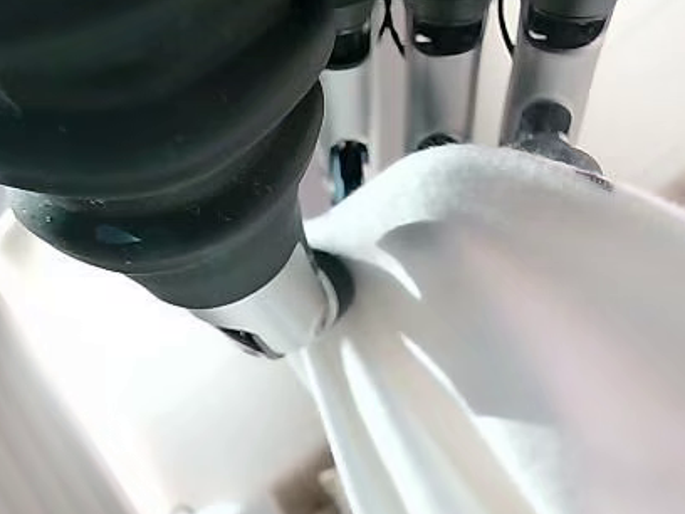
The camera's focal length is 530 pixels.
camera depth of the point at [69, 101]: 0.06 m
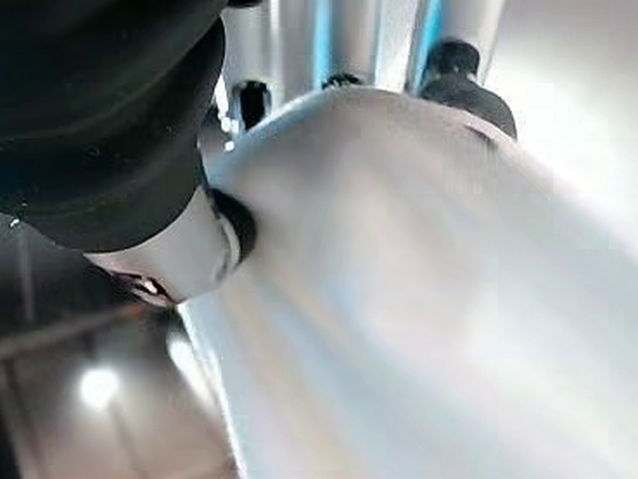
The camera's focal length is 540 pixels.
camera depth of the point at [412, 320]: 0.11 m
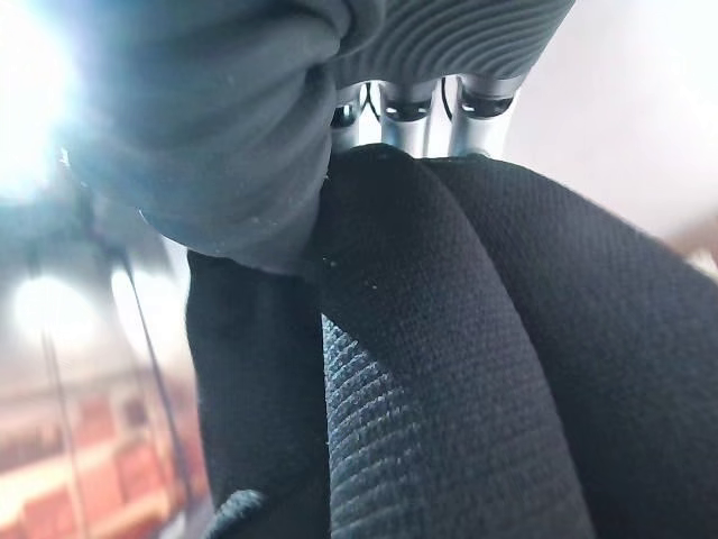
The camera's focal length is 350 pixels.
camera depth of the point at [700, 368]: 0.05 m
